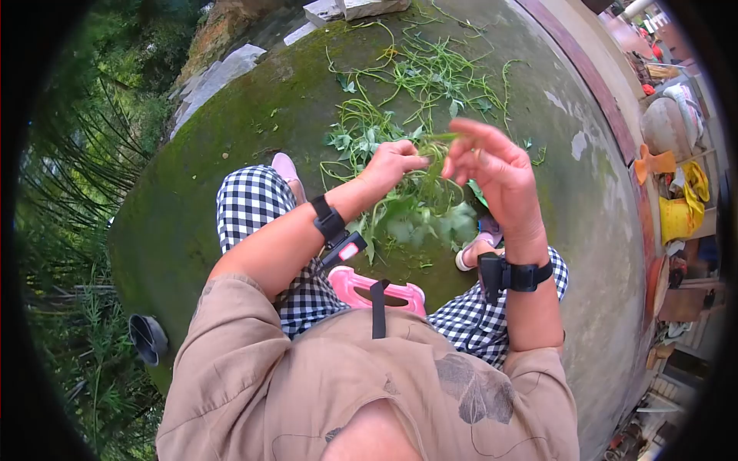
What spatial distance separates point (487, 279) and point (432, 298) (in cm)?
58.6

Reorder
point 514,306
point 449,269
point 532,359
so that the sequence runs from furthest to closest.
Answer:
1. point 449,269
2. point 514,306
3. point 532,359

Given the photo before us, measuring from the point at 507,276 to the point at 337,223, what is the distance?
246 millimetres

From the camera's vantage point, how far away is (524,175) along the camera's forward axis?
0.214 m

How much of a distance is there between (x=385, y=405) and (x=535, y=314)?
223 mm

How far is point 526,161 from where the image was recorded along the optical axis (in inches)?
8.75

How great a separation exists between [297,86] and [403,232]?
2.658 feet

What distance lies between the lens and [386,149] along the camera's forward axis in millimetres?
356

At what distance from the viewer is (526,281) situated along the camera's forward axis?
0.858ft

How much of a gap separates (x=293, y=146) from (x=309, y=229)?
2.193 feet

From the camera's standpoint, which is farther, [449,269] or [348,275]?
[449,269]

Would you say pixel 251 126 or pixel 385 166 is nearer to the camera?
pixel 385 166

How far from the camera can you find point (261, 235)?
269 millimetres

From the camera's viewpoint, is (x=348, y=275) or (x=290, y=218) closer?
(x=290, y=218)

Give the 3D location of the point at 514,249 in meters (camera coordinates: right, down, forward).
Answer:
(0.178, 0.022, 0.271)

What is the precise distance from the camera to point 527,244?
0.252 m

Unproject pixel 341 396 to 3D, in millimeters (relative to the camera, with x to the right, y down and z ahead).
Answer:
(-33, 148, 175)

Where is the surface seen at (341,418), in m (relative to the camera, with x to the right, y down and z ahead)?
(-0.030, 0.154, 0.150)

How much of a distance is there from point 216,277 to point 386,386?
22.8cm

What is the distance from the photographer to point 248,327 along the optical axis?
0.642ft

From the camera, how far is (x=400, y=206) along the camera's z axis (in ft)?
1.624

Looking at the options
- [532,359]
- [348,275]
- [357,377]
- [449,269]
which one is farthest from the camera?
[449,269]

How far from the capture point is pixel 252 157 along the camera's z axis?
0.821 meters
